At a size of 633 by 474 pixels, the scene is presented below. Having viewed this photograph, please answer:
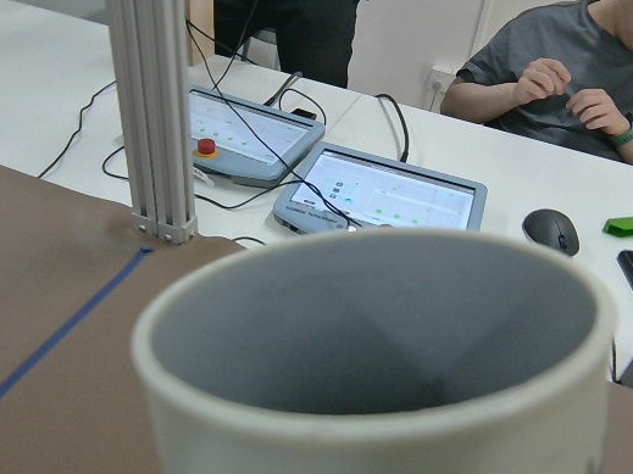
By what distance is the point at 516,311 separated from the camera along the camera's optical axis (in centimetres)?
12.3

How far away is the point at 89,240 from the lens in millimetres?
623

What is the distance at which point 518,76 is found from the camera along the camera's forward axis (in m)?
1.23

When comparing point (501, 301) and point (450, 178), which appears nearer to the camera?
point (501, 301)

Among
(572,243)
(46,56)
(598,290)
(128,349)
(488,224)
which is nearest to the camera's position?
(598,290)

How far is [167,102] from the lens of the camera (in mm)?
518

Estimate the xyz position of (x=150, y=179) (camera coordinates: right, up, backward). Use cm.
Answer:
(-17.0, 5.9, -58.3)

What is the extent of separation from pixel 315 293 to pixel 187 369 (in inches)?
1.43

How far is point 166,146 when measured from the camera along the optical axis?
552 mm

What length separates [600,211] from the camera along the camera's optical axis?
3.107ft

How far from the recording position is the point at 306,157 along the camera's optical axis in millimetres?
931

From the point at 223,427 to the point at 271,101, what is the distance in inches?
42.39

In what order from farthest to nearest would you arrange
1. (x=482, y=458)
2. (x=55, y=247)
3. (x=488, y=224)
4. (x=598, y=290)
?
(x=488, y=224) → (x=55, y=247) → (x=598, y=290) → (x=482, y=458)

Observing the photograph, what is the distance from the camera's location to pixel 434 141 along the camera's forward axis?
1078mm

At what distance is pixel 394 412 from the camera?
148 mm

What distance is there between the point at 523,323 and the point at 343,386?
0.163 ft

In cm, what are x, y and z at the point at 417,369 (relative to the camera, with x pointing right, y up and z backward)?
(2.6, -3.4, -14.4)

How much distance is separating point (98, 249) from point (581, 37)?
3.504 ft

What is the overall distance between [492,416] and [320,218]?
742 mm

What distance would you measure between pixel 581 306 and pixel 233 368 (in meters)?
0.07

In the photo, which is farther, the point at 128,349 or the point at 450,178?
the point at 450,178

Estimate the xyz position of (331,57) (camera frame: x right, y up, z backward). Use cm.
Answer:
(3.9, 47.5, -148.6)

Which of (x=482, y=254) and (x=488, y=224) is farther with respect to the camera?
(x=488, y=224)
